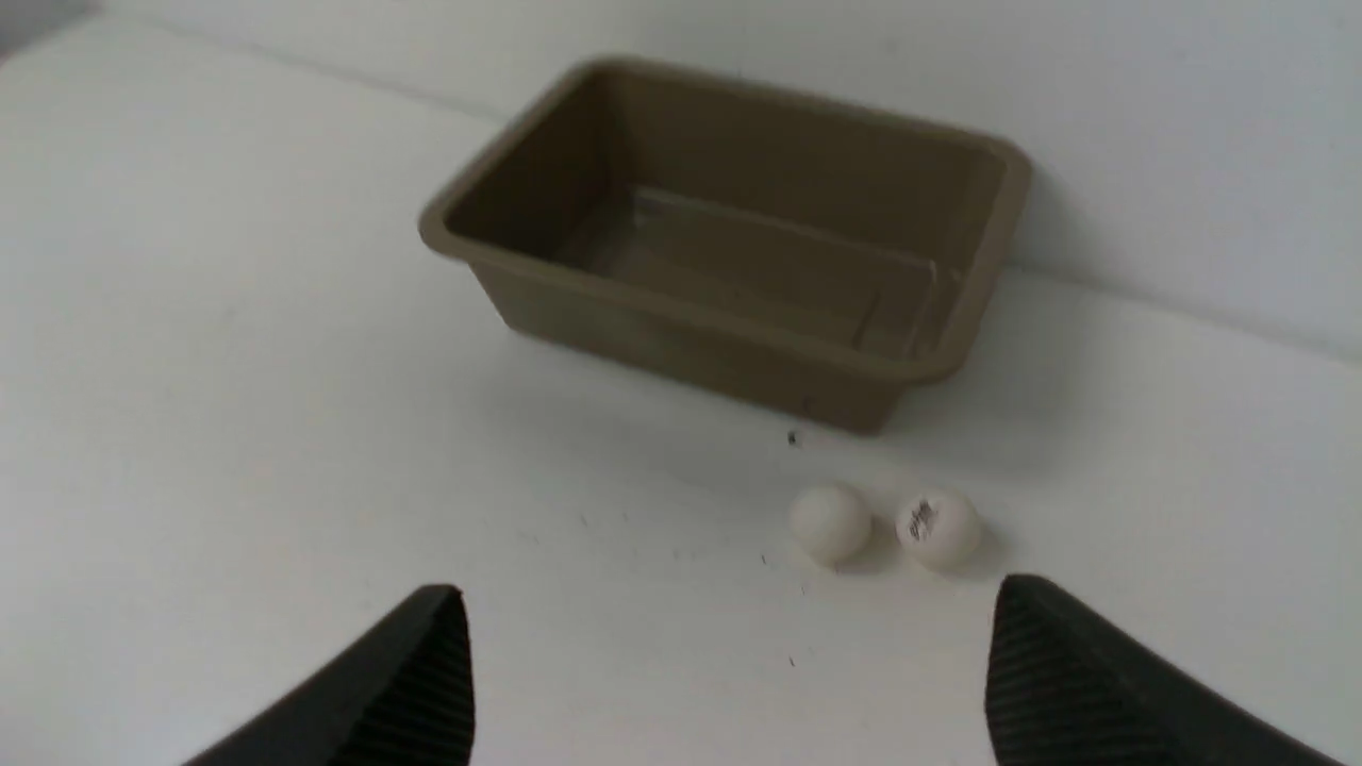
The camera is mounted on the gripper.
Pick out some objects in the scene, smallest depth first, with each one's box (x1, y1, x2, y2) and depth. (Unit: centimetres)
white ball: [896, 488, 982, 569]; 46.3 cm
white ball: [790, 484, 873, 566]; 46.6 cm
brown plastic bin: [420, 59, 1030, 432]; 64.6 cm

